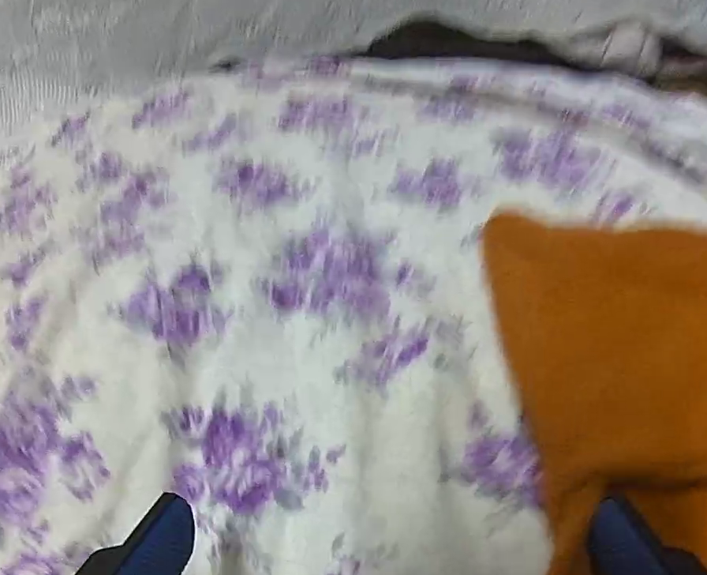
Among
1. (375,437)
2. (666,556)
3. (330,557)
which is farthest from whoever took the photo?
(375,437)

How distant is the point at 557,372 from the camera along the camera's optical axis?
0.140m

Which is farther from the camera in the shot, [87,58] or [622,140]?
[87,58]

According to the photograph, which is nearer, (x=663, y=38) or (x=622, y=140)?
(x=622, y=140)

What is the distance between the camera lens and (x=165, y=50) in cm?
51.0

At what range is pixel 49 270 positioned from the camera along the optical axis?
23.1 centimetres

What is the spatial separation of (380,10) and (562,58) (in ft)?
0.633

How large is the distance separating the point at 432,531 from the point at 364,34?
19.43 inches

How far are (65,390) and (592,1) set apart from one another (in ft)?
1.706

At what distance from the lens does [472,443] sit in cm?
14.0

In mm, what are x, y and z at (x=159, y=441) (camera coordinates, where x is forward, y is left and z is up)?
(146, 65, -48)

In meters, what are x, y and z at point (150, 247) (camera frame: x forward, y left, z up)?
(0.225, 0.100, 0.022)

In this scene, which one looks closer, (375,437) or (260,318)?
(375,437)

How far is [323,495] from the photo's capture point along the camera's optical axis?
129 millimetres

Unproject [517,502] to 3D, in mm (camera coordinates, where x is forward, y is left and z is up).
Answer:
(122, -46, -60)

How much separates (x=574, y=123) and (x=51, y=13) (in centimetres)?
62.0

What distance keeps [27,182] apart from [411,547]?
1.482ft

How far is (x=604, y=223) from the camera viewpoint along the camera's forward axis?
228mm

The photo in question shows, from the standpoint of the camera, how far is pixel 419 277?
0.205 m

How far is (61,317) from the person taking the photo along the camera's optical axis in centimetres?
18.6

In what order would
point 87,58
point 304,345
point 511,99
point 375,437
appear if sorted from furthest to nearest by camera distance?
point 87,58
point 511,99
point 304,345
point 375,437

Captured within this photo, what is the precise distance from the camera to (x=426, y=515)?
0.122m

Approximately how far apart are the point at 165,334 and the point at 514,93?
28.7 centimetres
